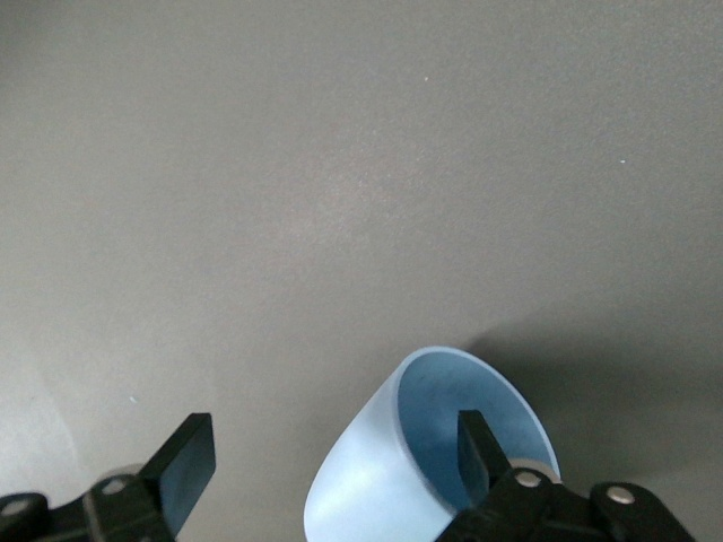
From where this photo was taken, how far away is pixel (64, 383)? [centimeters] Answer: 41.7
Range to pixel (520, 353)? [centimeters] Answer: 19.3
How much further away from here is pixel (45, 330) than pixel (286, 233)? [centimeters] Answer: 17.0
